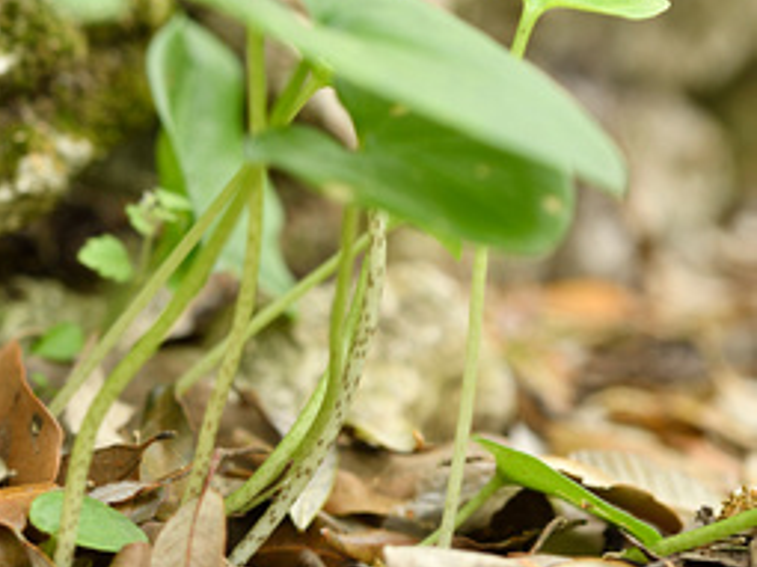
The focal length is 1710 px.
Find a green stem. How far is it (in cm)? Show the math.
Location: (476, 348)
Opposite edges: (446, 544), (523, 4)
Apparent size = √((523 - 446)² + (544 - 4)²) = 545 px
True size ≈ 8.7 cm
Depth = focal length × true size / apparent size = 1710 × 8.7 / 545 = 27.3 cm
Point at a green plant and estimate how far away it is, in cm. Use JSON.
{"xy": [375, 63], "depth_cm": 21.8}
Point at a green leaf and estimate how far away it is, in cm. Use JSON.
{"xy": [414, 57], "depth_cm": 22.5}
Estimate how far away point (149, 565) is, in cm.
25.7
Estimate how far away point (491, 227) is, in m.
0.228
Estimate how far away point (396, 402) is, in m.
0.369
